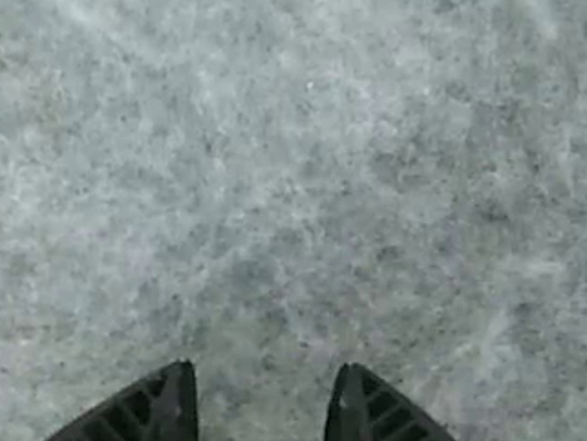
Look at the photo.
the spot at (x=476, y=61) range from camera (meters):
0.15
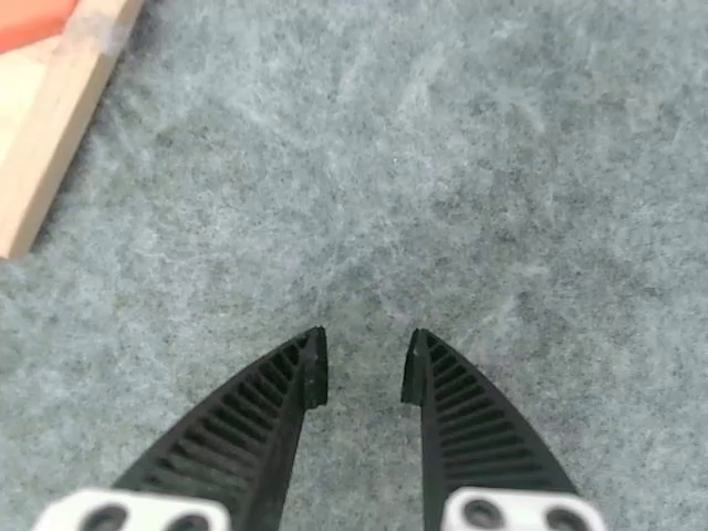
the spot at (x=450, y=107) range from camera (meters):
0.14
